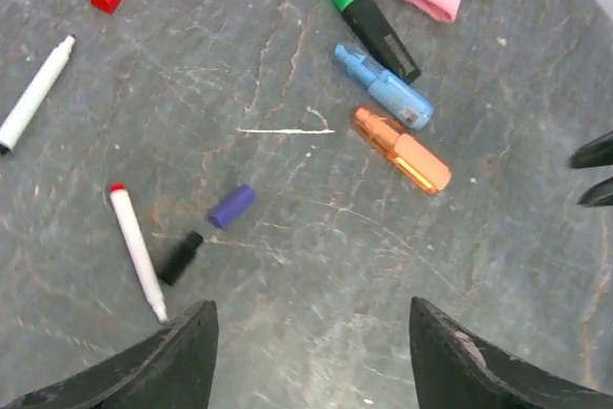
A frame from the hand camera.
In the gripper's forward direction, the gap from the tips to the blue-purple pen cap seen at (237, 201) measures 12 centimetres.
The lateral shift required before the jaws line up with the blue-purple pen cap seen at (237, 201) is 5 centimetres left.
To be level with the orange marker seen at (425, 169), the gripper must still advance 18 centimetres.
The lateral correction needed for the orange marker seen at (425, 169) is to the right.
